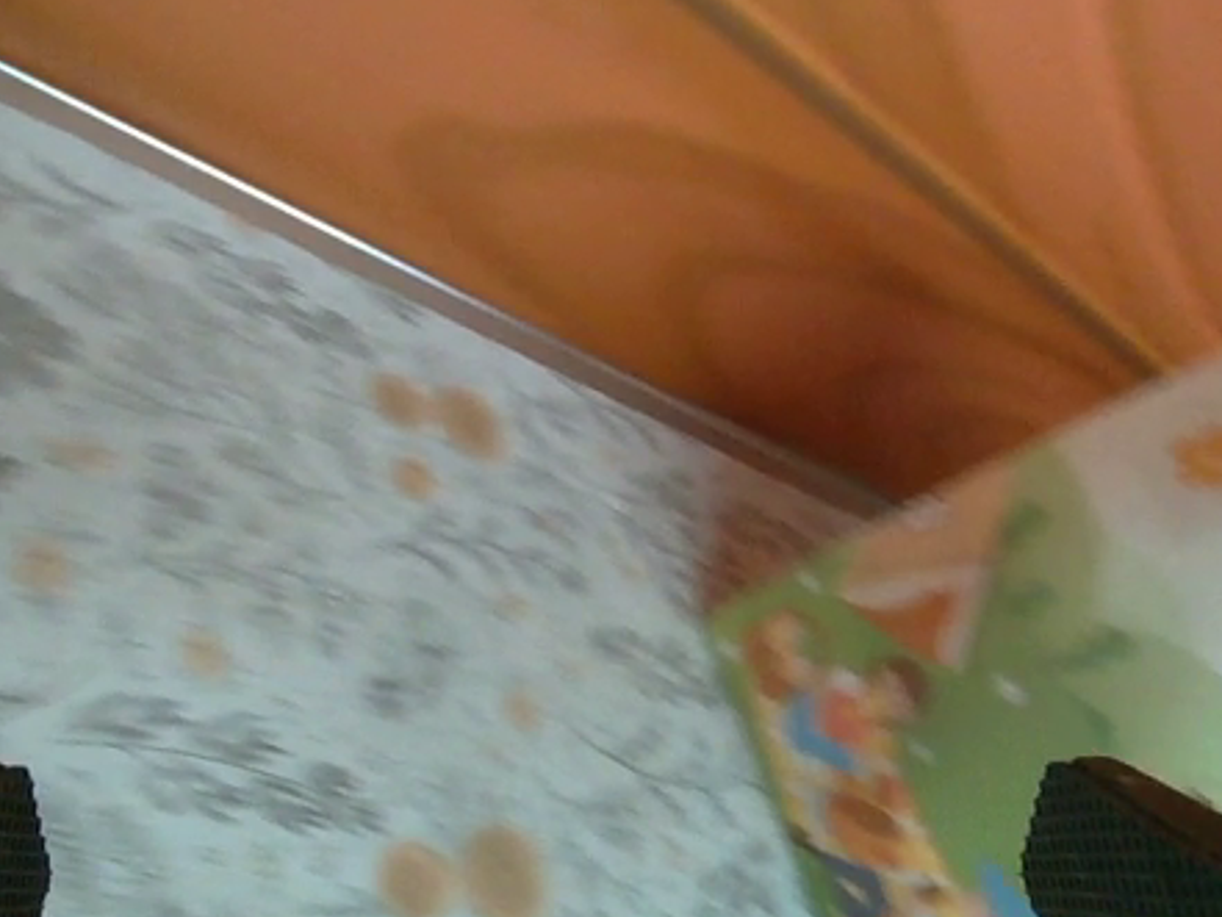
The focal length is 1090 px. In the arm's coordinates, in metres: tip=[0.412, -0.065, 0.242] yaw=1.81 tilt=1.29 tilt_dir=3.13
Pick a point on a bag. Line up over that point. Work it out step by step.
Bag: at (1015, 666)
Where the gripper would land: below the picture
Error right in the picture ≈ 0.326 m
Error up in the picture ≈ 0.177 m
Picture right, in the arm's axes = (cos(yaw), sin(yaw)) = (cos(1.81), sin(1.81)) = (-0.237, 0.972)
Picture up, in the arm's axes = (-sin(yaw), cos(yaw)) = (-0.972, -0.237)
Move = error right × picture right + error up × picture up = 0.326 × (-0.237, 0.972) + 0.177 × (-0.972, -0.237) = (-0.249, 0.275) m
New position = tip + move = (0.412, -0.065) + (-0.249, 0.275) = (0.163, 0.210) m
Length of the move = √((-0.249)² + 0.275²) = 0.371 m
Lined up to begin with (within 0.02 m)? 0.371 ≥ 0.02, so no
